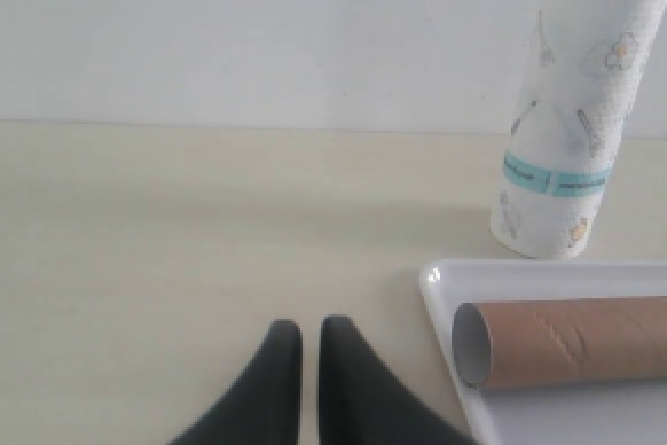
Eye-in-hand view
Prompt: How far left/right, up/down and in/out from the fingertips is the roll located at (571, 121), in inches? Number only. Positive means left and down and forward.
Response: (-7.4, -0.1, 12.4)

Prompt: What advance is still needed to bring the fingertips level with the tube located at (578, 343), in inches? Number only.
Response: 7.2

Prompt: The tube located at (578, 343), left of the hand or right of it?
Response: right

